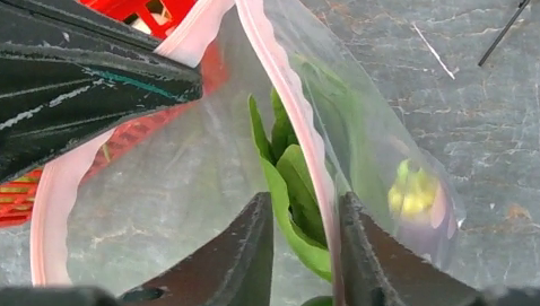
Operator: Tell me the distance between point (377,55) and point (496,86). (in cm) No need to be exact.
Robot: 11 cm
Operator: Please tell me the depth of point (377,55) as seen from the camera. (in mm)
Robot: 464 mm
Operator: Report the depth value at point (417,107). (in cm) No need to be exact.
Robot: 45 cm
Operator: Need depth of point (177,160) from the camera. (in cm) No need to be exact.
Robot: 48 cm
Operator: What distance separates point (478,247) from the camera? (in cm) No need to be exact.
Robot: 41 cm
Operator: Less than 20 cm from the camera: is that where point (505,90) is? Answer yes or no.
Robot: no
